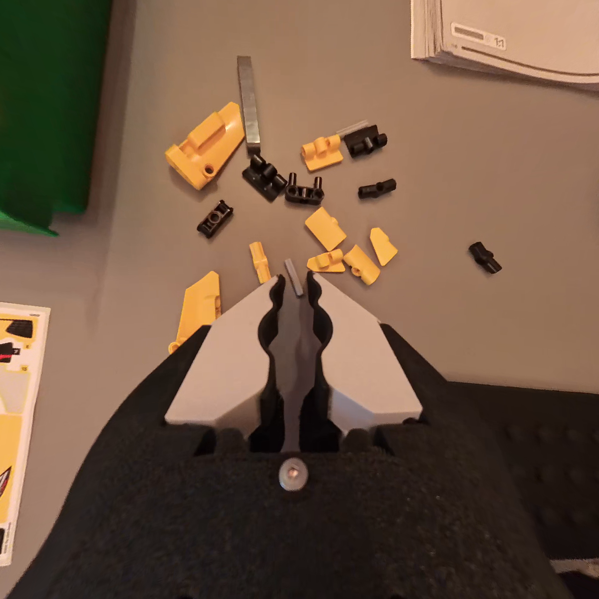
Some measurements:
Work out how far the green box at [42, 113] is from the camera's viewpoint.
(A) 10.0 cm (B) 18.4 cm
A
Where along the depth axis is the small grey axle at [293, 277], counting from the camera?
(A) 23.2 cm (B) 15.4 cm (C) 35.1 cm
B
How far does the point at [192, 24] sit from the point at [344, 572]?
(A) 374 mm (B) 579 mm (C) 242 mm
C
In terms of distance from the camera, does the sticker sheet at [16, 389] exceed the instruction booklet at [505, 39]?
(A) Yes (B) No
B
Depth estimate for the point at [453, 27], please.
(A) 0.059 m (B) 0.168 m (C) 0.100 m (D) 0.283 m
B
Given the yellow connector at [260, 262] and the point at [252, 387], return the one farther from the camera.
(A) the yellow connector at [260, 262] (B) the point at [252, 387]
A
